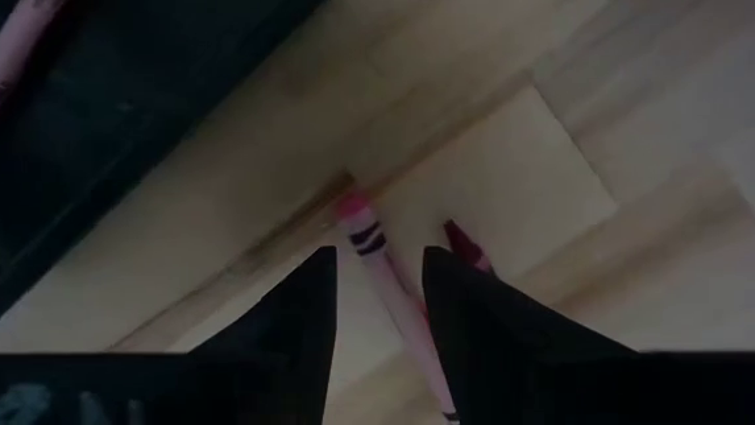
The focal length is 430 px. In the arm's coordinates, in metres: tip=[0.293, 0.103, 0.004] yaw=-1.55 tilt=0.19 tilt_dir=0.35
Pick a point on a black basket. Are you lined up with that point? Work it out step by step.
Black basket: pixel (121, 108)
Going straight down, the gripper lands at: (385, 254)
Gap right in the picture ~ -0.072 m
Gap up in the picture ~ 0.041 m
Picture right, in the arm's axes = (cos(yaw), sin(yaw)) = (cos(-1.55), sin(-1.55)) = (0.021, -1.000)
Picture up, in the arm's axes = (-sin(yaw), cos(yaw)) = (1.000, 0.021)
Move = gap right * picture right + gap up * picture up = -0.072 * (0.021, -1.000) + 0.041 * (1.000, 0.021) = (0.039, 0.073) m
Goal = tip + move = (0.293, 0.103) + (0.039, 0.073) = (0.332, 0.176) m
Distance to move = sqrt(0.039**2 + 0.073**2) = 0.083 m
Lined up (within 0.02 m)? 0.083 >= 0.02, so no
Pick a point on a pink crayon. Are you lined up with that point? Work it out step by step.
Pink crayon: pixel (377, 273)
Going straight down, the gripper lands at: (385, 254)
Gap right in the picture ~ -0.002 m
Gap up in the picture ~ -0.006 m
Picture right, in the arm's axes = (cos(yaw), sin(yaw)) = (cos(-1.55), sin(-1.55)) = (0.021, -1.000)
Picture up, in the arm's axes = (-sin(yaw), cos(yaw)) = (1.000, 0.021)
Move = gap right * picture right + gap up * picture up = -0.002 * (0.021, -1.000) + (-0.006) * (1.000, 0.021) = (-0.006, 0.002) m
Goal = tip + move = (0.293, 0.103) + (-0.006, 0.002) = (0.287, 0.105) m
Distance to move = sqrt((-0.006)**2 + 0.002**2) = 0.006 m
Lined up (within 0.02 m)? 0.006 < 0.02, so yes
